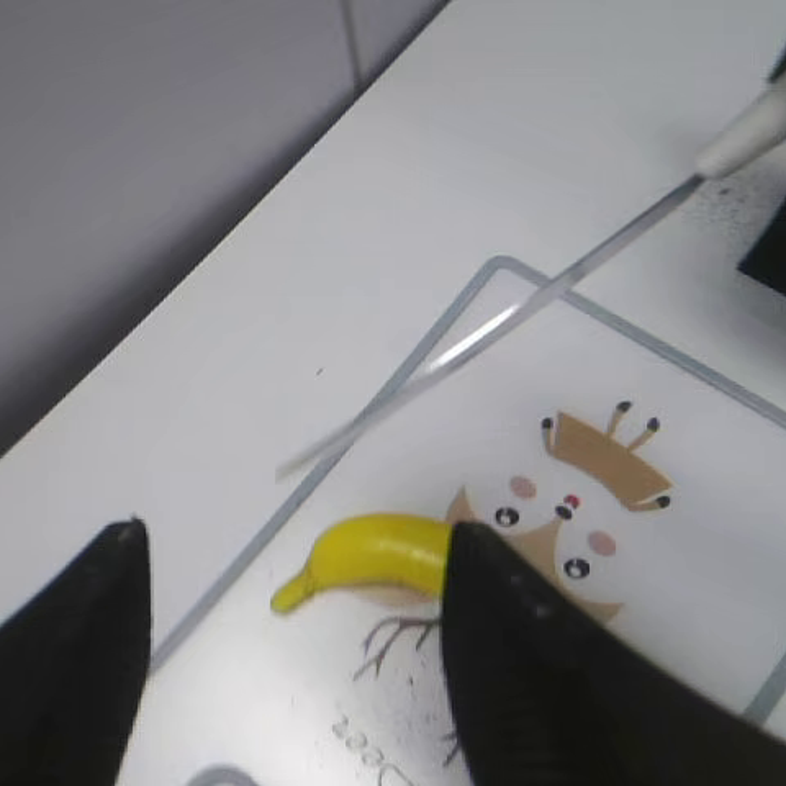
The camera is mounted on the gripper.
Relative to the end effector, the cutting board near (x=677, y=547) falls on the right.
The along-axis distance from the fingertips to the cutting board near (x=677, y=547) works out to 229 mm.
